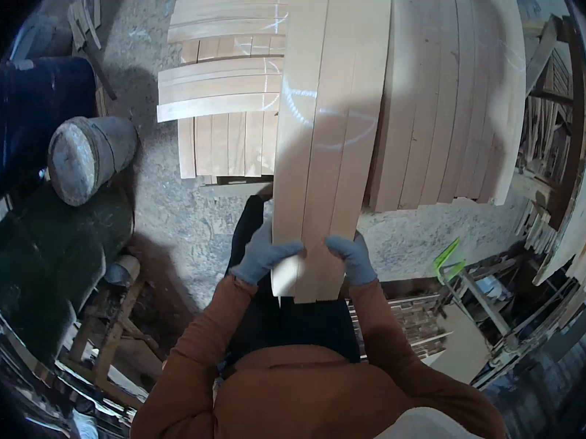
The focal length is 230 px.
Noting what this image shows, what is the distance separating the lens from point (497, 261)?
1.544 metres

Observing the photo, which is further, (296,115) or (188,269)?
(188,269)

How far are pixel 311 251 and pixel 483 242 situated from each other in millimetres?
1860

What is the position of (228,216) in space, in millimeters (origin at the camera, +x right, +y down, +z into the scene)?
(-314, -17, 1061)

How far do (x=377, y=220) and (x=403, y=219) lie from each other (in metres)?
0.167

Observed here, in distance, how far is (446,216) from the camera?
1197 mm

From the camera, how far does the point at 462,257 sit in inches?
53.46

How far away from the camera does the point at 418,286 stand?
147.5 cm

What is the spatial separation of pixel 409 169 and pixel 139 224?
127.7 cm

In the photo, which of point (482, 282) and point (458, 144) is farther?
point (482, 282)

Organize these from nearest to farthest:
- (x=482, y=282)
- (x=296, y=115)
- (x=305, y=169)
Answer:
(x=296, y=115) → (x=305, y=169) → (x=482, y=282)

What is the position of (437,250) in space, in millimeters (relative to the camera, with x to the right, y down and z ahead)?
(1008, 219, 1327)

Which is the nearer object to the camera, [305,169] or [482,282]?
[305,169]

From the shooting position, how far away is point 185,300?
140.5 cm

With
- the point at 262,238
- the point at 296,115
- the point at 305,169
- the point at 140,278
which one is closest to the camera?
the point at 296,115

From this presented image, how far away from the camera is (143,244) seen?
3.627ft

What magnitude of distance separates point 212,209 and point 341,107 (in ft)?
2.936

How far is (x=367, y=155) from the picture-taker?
0.301 m

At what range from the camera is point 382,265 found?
1.340 m

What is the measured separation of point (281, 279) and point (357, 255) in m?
0.145

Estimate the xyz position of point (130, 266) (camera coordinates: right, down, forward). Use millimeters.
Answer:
(-990, 280, 1077)

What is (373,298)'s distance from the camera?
1.128 feet

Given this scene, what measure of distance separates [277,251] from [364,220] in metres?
0.896
